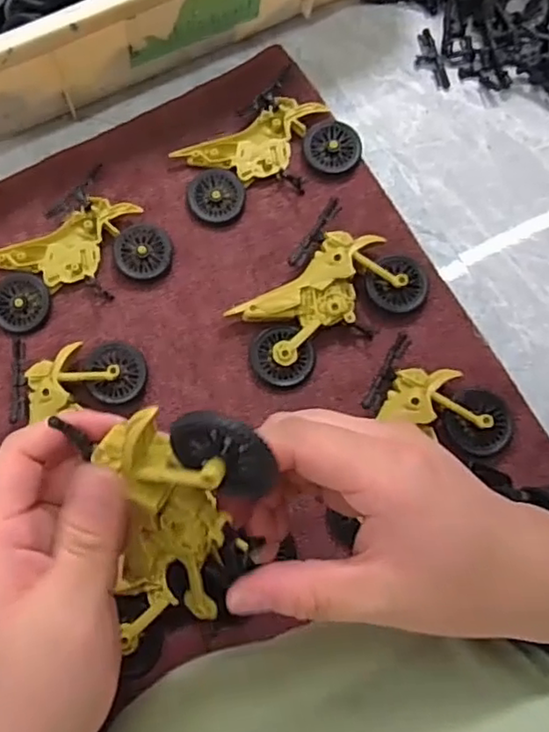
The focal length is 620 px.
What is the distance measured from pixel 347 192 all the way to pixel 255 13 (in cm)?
14.2

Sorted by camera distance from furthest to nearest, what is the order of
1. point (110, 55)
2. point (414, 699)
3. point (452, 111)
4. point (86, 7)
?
point (452, 111) → point (110, 55) → point (86, 7) → point (414, 699)

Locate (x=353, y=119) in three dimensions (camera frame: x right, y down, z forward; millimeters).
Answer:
(52, -175, 432)

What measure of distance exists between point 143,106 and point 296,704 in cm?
36.1

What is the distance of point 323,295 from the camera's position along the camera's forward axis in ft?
1.254

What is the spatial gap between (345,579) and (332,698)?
0.249ft

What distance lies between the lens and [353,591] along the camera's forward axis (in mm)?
231

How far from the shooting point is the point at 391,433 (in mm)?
232

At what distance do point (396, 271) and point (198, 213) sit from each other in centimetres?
13.0

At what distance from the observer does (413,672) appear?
27.9 centimetres

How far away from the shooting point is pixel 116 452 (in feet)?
0.735

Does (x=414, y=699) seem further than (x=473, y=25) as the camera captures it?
No

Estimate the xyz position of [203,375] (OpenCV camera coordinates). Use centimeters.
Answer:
(-4.7, 0.3, 38.0)

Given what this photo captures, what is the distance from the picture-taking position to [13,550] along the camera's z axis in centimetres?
21.6

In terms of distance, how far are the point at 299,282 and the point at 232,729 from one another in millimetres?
230

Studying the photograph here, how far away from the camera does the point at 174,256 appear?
39.1cm

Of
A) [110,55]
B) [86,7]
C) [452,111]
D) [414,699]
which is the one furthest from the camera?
[452,111]

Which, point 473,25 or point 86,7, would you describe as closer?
point 86,7

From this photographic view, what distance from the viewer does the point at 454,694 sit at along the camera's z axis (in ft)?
0.873

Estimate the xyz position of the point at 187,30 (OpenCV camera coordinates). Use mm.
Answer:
(-60, -228, 392)

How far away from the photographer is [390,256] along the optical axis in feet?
1.299

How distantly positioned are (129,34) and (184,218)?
0.402 feet

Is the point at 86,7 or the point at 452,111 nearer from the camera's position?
the point at 86,7
